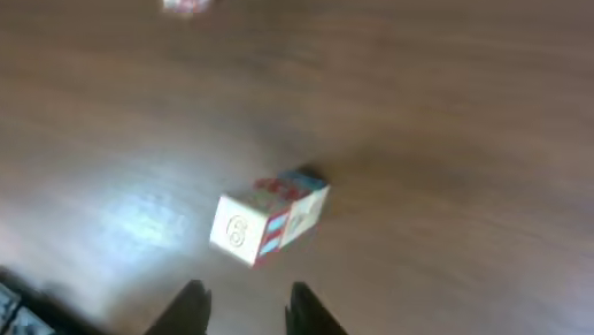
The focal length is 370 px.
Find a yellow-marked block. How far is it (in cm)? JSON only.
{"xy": [269, 217], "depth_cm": 19.0}
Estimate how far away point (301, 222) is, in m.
0.24
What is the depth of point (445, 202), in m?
0.23
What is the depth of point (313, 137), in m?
0.26
